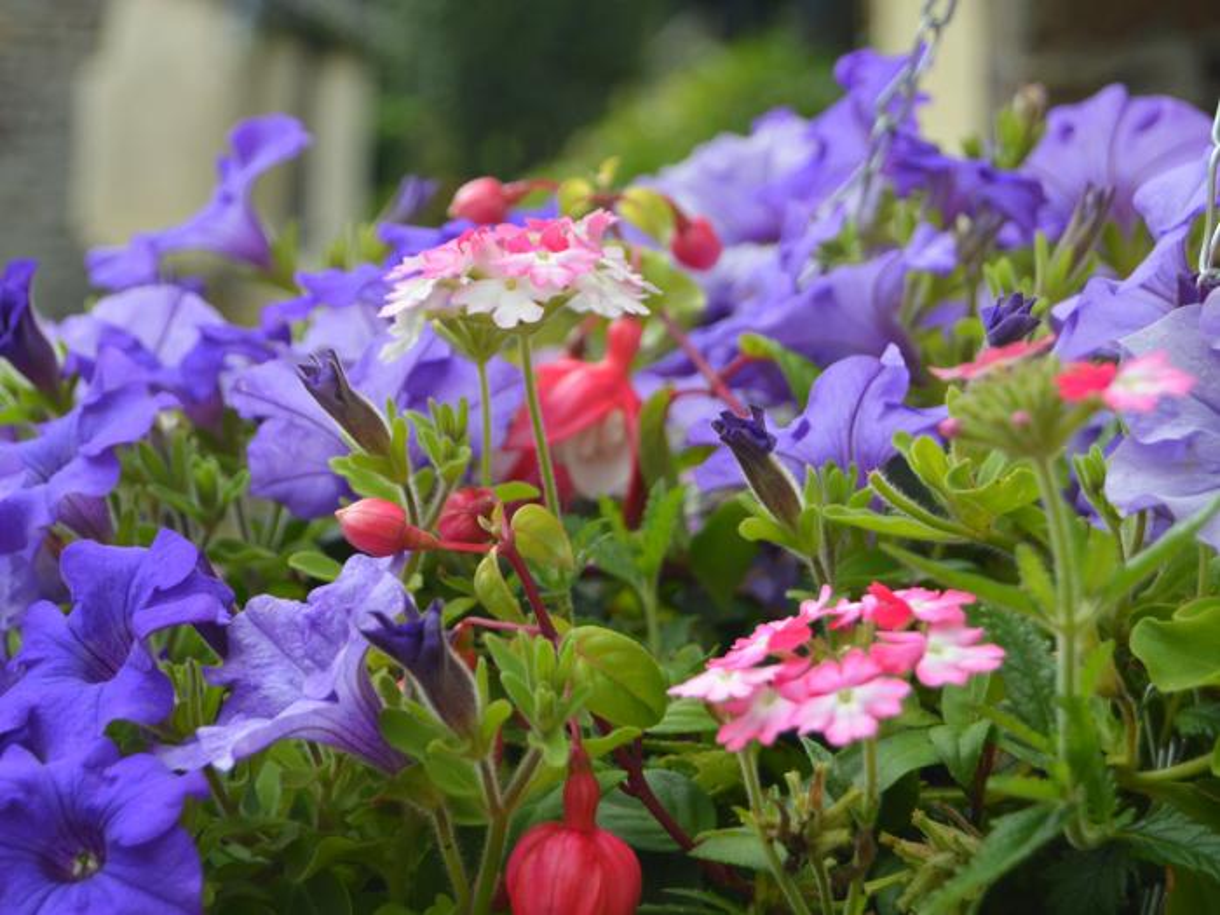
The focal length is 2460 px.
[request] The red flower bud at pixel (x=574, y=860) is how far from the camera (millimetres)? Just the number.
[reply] 429
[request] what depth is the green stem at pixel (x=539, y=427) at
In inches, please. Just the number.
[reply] 19.1
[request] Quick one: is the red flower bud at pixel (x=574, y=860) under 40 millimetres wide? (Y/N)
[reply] Y.
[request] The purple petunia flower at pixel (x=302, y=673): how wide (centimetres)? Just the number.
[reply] 5.3
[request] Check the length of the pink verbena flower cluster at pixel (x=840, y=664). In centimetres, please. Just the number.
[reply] 5.1
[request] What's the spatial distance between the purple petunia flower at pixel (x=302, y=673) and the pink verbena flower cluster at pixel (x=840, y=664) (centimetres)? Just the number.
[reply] 11.0
